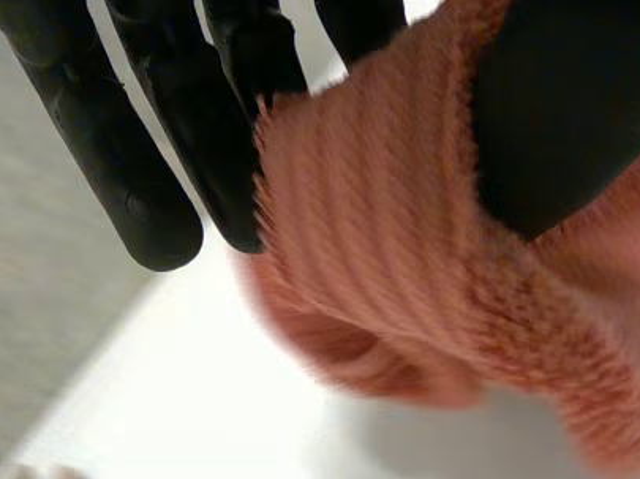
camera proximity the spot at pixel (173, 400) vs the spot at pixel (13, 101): The spot at pixel (173, 400)
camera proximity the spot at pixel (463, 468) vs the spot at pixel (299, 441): The spot at pixel (463, 468)
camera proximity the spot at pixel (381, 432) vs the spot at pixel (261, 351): The spot at pixel (381, 432)
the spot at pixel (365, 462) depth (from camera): 217 mm
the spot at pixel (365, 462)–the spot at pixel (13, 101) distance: 530 mm
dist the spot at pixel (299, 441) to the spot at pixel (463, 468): 88 mm
